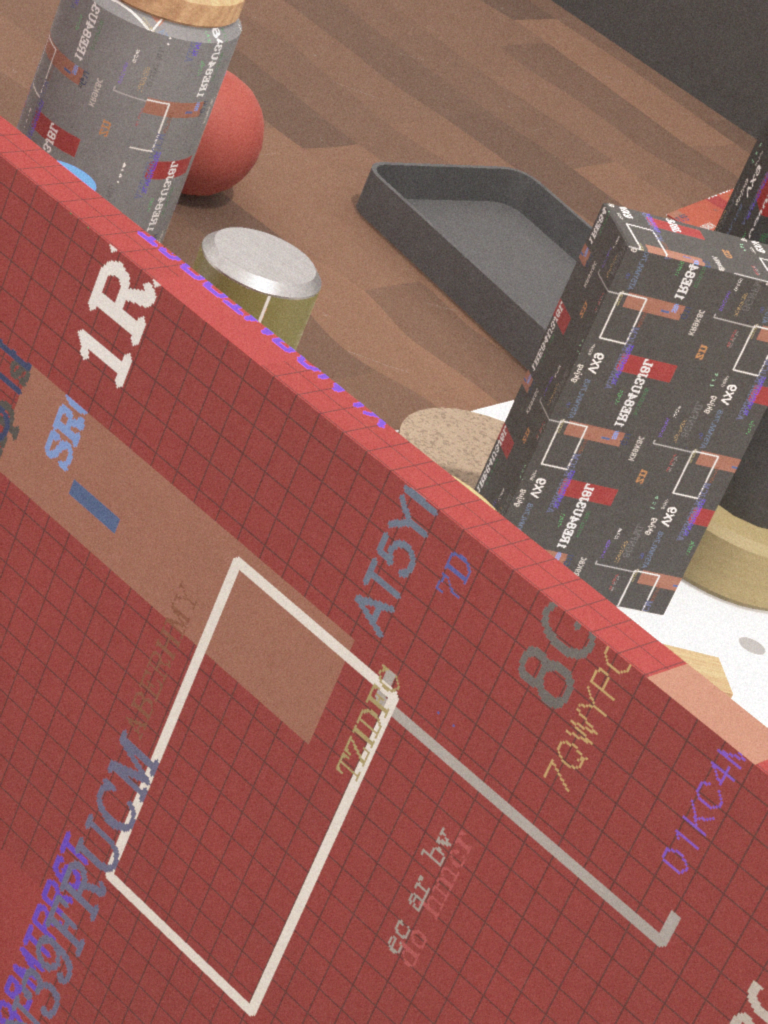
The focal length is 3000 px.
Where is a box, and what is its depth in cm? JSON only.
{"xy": [637, 404], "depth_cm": 133.2}
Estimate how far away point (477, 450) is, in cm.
146.8
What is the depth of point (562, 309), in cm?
133.7
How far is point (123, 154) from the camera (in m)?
1.46
